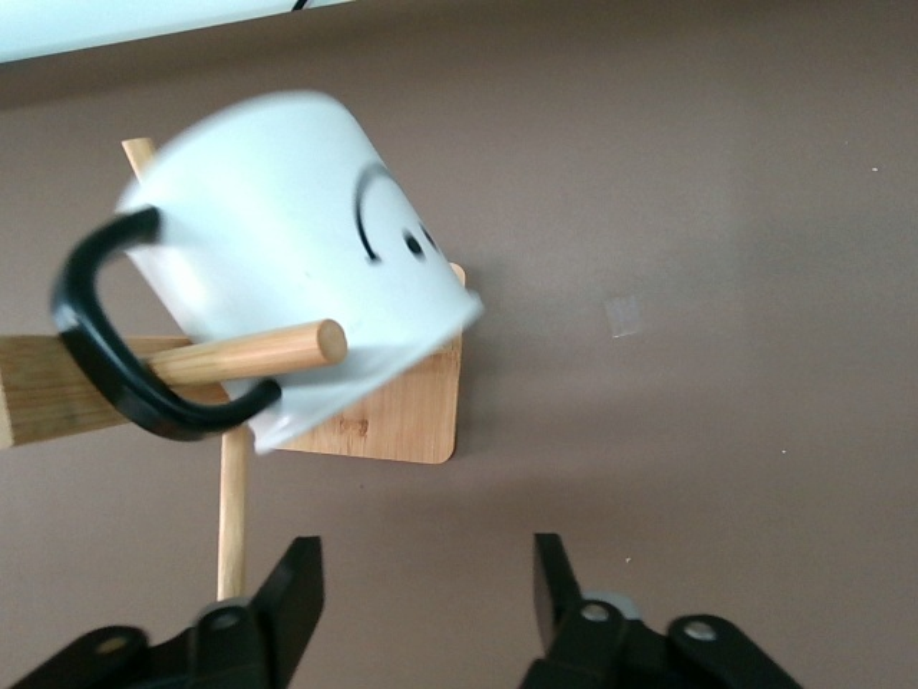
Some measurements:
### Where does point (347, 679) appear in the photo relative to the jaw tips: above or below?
Below.

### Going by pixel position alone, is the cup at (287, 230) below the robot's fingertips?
No.

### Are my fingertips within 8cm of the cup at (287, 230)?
No.

